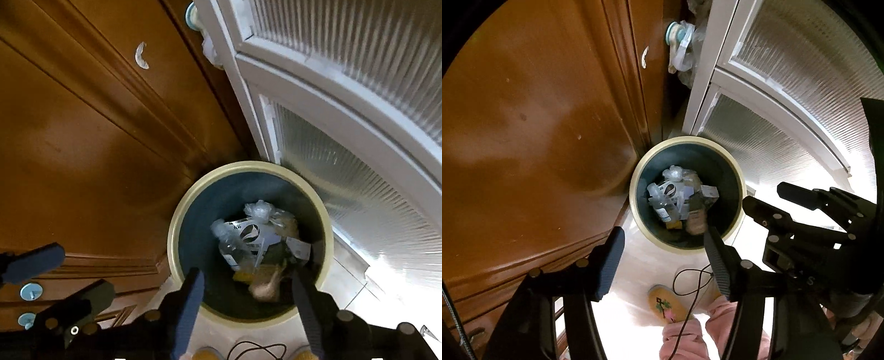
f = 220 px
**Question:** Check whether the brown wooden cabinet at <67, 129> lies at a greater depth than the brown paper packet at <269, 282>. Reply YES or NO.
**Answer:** NO

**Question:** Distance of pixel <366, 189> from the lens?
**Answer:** roughly 16.4 cm

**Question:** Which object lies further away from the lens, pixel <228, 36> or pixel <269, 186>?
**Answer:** pixel <269, 186>

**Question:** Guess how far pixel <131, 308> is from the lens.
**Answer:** roughly 42.5 cm

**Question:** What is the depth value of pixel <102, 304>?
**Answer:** roughly 9.6 cm

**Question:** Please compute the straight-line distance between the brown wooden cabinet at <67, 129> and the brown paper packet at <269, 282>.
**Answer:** roughly 37.4 cm

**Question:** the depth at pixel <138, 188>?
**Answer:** roughly 26.4 cm

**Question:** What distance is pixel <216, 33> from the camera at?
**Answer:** roughly 13.2 cm

